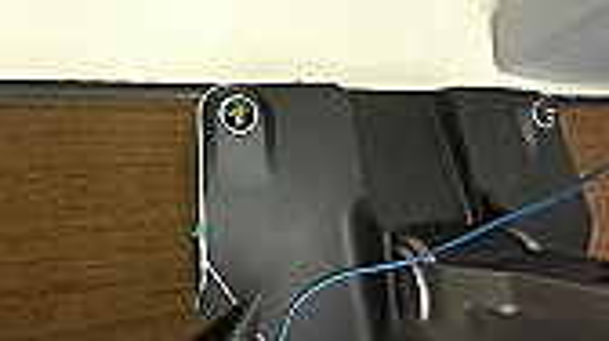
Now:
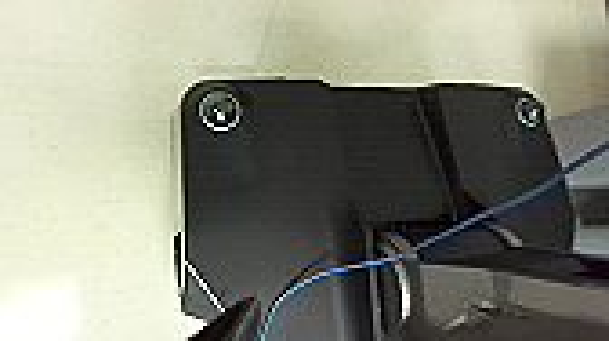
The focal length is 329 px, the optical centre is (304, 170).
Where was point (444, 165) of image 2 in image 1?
[459, 166]
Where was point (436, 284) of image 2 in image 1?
[456, 287]
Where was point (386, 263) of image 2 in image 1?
[404, 266]
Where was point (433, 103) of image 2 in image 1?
[447, 105]
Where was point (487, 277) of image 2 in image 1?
[509, 279]
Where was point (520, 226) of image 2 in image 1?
[537, 230]
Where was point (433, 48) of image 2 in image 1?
[444, 50]
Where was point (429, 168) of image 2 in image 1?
[444, 170]
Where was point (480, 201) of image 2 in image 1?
[497, 204]
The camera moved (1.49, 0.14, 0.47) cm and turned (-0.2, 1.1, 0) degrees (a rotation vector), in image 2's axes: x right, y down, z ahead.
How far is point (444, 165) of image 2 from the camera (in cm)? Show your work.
In image 1: (459, 166)
Lens distortion: small
With the camera's turn undone = (459, 166) rotated by (0.2, -1.1, 0) degrees = (451, 165)
Parallax in x = 451 - 444 = 7 px, too small to triangulate
Depth by eye ≈ 54.5 cm
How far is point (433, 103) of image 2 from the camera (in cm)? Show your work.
In image 1: (447, 105)
Lens distortion: small
With the camera's turn undone = (447, 105) rotated by (0.2, -1.1, 0) degrees = (440, 104)
Parallax in x = 440 - 433 = 7 px, too small to triangulate
Depth by eye ≈ 56.5 cm
